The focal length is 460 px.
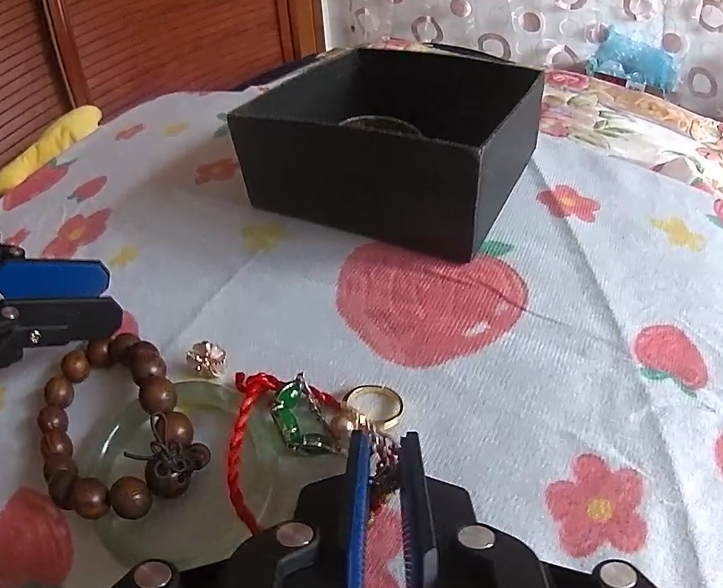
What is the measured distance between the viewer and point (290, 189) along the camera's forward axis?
0.727 feet

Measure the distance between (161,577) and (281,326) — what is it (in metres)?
0.124

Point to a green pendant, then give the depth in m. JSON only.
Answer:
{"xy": [287, 417], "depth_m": 0.143}

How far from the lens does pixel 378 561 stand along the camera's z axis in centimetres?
11.3

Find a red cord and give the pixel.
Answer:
[239, 428]

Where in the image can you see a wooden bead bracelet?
[61,420]

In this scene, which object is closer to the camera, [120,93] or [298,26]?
[120,93]

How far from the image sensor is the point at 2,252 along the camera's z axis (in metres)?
0.163

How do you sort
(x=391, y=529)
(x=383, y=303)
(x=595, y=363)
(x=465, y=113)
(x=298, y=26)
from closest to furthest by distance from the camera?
1. (x=391, y=529)
2. (x=595, y=363)
3. (x=383, y=303)
4. (x=465, y=113)
5. (x=298, y=26)

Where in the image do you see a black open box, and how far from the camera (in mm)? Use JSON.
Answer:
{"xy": [387, 183], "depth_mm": 187}

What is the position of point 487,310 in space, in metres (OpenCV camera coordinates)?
(0.050, 0.006, 0.177)

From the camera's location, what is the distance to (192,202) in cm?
26.1

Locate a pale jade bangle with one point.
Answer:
[121, 450]

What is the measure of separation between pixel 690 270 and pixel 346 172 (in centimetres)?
17.4

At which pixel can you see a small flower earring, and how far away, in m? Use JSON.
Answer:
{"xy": [207, 355], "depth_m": 0.164}

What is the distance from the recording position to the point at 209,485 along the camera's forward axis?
5.25 inches

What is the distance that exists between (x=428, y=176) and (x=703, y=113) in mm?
2032

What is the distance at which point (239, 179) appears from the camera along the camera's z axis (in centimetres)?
27.4

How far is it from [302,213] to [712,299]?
8.16 inches

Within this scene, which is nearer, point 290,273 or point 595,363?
point 595,363

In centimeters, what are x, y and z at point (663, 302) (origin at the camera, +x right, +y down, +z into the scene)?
(13.4, 0.1, 17.1)

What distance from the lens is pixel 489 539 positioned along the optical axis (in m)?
0.071

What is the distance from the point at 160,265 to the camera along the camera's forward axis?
0.219m
